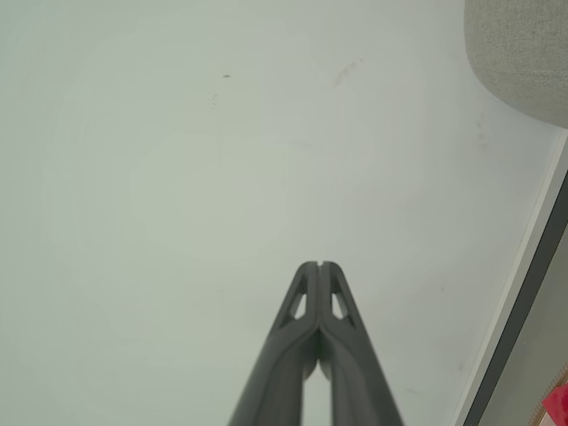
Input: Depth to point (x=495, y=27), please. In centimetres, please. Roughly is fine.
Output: 29 cm
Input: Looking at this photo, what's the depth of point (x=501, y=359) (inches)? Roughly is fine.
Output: 26 in
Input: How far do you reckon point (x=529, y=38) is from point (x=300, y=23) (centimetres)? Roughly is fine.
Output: 32 cm
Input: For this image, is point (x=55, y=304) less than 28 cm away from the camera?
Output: No
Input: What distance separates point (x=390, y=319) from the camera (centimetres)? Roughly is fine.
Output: 65 cm
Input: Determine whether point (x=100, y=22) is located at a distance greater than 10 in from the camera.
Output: Yes
